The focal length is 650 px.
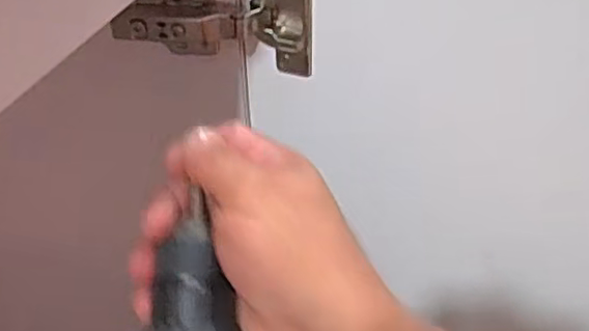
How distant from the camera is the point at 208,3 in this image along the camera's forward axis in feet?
1.197

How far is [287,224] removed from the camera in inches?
10.33

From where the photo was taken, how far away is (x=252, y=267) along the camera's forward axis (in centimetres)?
26.6

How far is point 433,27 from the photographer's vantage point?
0.517 m

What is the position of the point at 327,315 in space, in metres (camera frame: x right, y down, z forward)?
(0.011, 0.058, 0.260)

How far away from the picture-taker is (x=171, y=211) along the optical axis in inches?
11.54

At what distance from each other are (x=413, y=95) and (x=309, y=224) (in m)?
0.303

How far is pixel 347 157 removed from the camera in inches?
22.80

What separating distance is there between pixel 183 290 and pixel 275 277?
0.048 meters

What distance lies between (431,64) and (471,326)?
0.663ft

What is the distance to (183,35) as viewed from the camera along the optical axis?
14.05 inches

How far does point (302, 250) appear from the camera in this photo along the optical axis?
0.261 meters

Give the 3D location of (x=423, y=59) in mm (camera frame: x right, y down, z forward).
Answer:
(101, -86, 529)

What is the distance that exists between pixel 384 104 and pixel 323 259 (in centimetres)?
31.2

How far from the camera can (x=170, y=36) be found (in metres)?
0.358

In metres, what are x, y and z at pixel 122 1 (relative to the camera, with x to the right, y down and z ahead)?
(-0.073, -0.069, 0.261)
